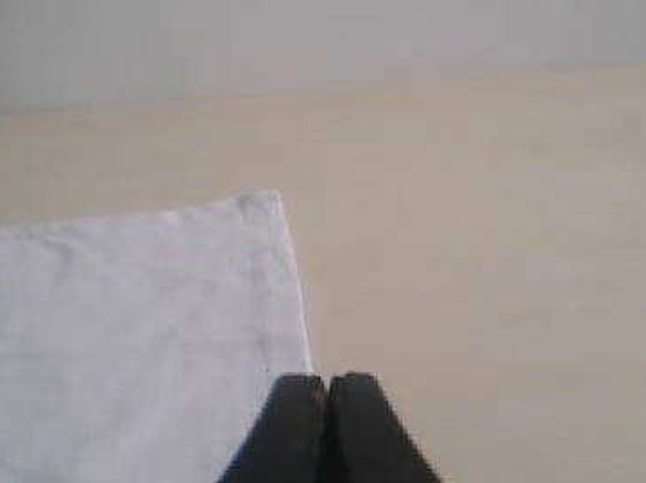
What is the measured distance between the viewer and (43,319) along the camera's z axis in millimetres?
458

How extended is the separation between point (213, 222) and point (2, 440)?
18.7cm

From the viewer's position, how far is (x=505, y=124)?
629mm

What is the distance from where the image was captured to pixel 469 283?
472 millimetres

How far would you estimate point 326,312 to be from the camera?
17.93 inches

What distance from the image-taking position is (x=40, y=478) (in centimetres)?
37.0

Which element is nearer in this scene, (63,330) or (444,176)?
(63,330)

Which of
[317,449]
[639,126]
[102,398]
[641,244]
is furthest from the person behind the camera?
[639,126]

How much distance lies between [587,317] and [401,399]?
112 millimetres

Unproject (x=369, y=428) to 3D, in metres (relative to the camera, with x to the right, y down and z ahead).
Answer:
(0.005, 0.021, 0.100)

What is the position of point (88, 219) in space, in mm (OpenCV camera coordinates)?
(-143, -14, 539)

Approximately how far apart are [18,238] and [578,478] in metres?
0.34

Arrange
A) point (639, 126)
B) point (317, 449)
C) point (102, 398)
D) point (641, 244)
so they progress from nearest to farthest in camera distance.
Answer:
point (317, 449), point (102, 398), point (641, 244), point (639, 126)

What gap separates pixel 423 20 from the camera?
2.155ft

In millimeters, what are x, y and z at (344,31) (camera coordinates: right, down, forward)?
(16, -158, 657)

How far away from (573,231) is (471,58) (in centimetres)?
22.0

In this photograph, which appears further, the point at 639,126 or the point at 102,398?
the point at 639,126

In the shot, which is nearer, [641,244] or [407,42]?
[641,244]

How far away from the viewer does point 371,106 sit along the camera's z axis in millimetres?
662

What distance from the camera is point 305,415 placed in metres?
0.10

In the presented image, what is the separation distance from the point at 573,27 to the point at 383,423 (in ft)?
2.06

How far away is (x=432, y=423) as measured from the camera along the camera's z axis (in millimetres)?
389

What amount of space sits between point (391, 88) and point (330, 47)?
61 mm
